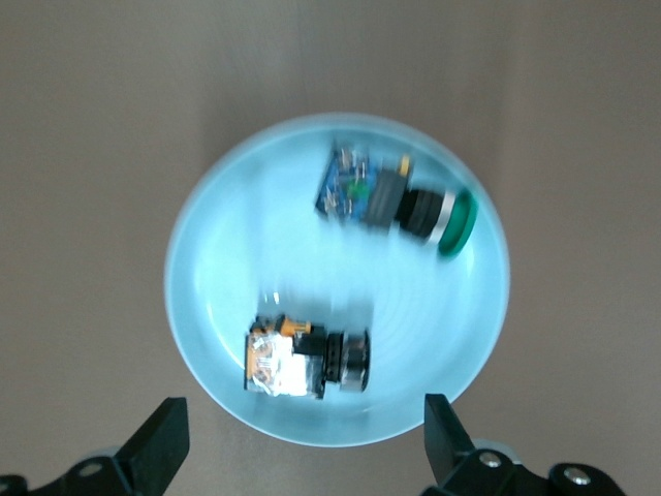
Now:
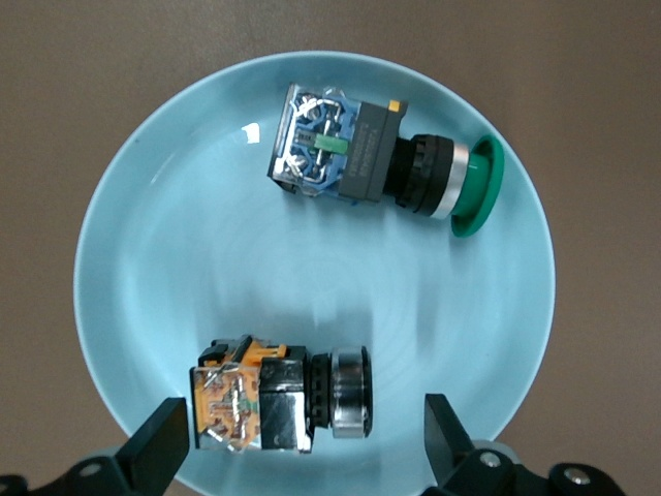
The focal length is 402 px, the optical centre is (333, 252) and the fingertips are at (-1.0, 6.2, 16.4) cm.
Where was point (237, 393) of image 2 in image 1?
[274, 354]
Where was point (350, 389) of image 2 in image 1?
[355, 358]
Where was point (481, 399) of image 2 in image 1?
[448, 371]
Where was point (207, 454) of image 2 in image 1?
[246, 395]
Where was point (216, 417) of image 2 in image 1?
[260, 369]
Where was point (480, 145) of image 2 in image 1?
[464, 195]
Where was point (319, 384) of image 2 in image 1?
[333, 352]
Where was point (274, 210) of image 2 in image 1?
[311, 227]
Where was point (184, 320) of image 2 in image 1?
[236, 299]
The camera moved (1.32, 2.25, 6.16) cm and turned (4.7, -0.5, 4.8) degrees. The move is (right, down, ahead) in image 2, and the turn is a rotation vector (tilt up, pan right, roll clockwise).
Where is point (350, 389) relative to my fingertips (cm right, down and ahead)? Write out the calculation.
Match in image 1: (355, 358)
Lens distortion: small
With the camera's turn undone = (355, 358) rotated by (-4.7, 0.5, -4.8) degrees = (370, 392)
Parallax in x = 370 − 350 = 20 px
Pixels from centre = 370 − 333 = 37 px
Depth = (focal length × move right − pixels from centre × move ahead) / parallax = (402 × 1.32 − 37 × 6.16) / 20 = (530.64 − 227.92) / 20 = 302.72 / 20 = 15.1 cm
Right of the camera = (x − centre x) × depth / focal length = (350 − 333) × 15.1 / 402 = 0.6 cm
Down from the camera = (y − centre y) × depth / focal length = (389 − 252) × 15.1 / 402 = 5.1 cm
Offset = (right, down, depth) − fingertips = (0.6, 5.1, 15.1) − (-1.0, 6.2, 16.4) = (1.6, -1.1, -1.3) cm
Between the fingers? maybe
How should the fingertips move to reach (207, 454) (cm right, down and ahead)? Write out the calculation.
Match in image 1: (246, 395)
Lens distortion: small
With the camera's turn undone = (246, 395) rotated by (-4.7, 0.5, -4.8) degrees = (261, 440)
Parallax in x = 261 − 207 = 54 px
Pixels from centre = 261 − 333 = -72 px
Depth = (focal length × move right − pixels from centre × move ahead) / parallax = (402 × 1.32 − (-72) × 6.16) / 54 = (530.64 − (-443.52)) / 54 = 974.16 / 54 = 18.0 cm
Right of the camera ≈ -5.8 cm
Down from the camera ≈ 9.1 cm
Offset = (right, down, depth) − fingertips = (-5.8, 9.1, 18.0) − (-1.0, 6.2, 16.4) = (-4.8, 2.9, 1.6) cm
Between the fingers? no
